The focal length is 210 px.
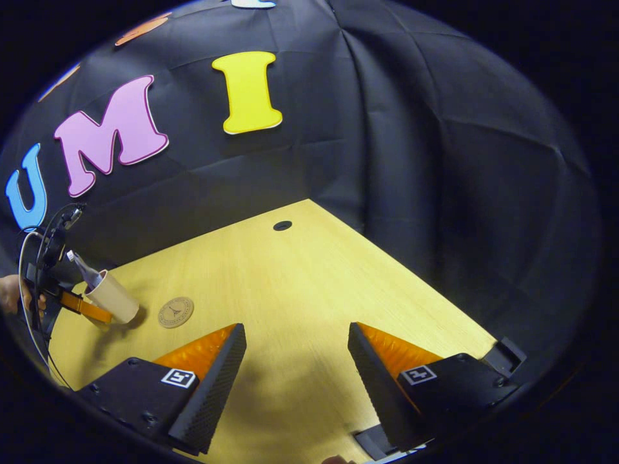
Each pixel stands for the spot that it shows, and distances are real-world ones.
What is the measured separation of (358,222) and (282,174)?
0.321 meters

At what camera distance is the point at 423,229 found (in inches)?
21.93

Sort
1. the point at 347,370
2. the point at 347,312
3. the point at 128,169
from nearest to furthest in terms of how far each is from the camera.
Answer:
the point at 347,370, the point at 347,312, the point at 128,169

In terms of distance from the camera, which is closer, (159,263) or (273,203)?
(159,263)

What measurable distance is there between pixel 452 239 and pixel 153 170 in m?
0.838

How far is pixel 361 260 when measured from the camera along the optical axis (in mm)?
363

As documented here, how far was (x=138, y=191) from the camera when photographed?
42.6 cm

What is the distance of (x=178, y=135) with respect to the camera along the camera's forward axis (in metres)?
0.406

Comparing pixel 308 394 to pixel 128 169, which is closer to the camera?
pixel 308 394

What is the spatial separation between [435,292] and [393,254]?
1.370ft

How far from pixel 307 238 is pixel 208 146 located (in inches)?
14.91

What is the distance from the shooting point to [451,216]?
455 mm

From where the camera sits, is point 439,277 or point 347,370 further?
point 439,277

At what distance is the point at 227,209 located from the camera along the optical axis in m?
0.589

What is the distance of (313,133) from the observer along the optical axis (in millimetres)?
554

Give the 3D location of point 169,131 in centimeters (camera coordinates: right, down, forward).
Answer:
(-35.5, -30.4, 38.6)

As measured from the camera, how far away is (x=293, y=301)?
0.980 ft

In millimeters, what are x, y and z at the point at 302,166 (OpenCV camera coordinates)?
(-18, -226, 604)

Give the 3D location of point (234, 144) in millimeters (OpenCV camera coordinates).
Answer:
(-197, -270, 489)

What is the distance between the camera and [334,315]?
0.265 metres

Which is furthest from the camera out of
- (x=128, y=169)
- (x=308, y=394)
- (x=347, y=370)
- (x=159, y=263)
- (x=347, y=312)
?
(x=159, y=263)

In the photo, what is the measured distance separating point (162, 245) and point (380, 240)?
730mm

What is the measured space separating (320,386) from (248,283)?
0.239 m
